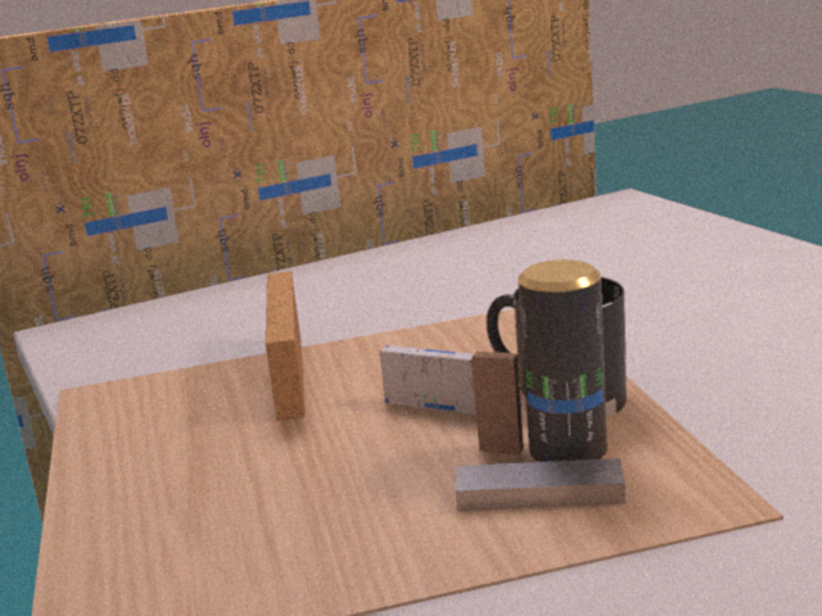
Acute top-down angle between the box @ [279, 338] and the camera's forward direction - 4 deg
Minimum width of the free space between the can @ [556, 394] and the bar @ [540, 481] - 0.8 cm
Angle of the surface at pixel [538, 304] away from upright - 0 deg
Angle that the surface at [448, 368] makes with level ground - 90 deg
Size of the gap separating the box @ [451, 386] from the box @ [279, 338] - 6.2 cm
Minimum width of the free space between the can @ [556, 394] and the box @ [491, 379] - 0.6 cm
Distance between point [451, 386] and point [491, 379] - 8.3 cm
